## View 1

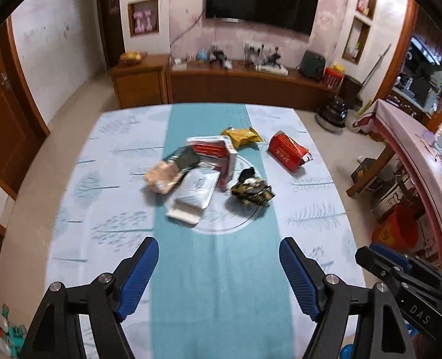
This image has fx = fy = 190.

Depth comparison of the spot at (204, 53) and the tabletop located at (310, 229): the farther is the spot at (204, 53).
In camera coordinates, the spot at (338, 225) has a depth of 34 centimeters.
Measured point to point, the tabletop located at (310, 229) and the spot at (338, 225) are 7 centimeters apart.
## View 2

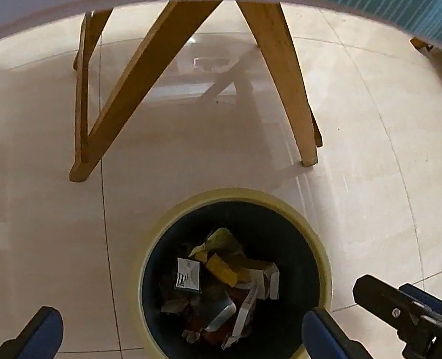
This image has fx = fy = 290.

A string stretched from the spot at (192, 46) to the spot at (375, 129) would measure 54 centimeters.
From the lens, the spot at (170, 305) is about 39 centimeters away.
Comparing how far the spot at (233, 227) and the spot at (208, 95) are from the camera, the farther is the spot at (208, 95).
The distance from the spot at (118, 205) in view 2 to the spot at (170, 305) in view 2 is 24 centimeters.
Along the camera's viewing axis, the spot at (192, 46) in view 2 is 71 centimeters out.
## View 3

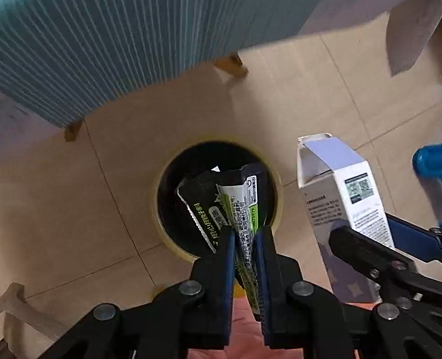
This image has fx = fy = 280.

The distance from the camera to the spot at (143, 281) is 69 centimeters.
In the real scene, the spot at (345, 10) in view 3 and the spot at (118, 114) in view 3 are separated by 62 centimeters, point to point.
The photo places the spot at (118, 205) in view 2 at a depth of 54 centimeters.
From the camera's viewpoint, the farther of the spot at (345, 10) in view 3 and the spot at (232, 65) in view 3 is the spot at (232, 65) in view 3.
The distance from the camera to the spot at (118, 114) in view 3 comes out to 69 centimeters.
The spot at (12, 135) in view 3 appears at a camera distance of 16 centimeters.
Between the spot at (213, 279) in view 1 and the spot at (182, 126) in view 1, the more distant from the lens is the spot at (182, 126) in view 1.
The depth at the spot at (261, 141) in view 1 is 43 centimeters.
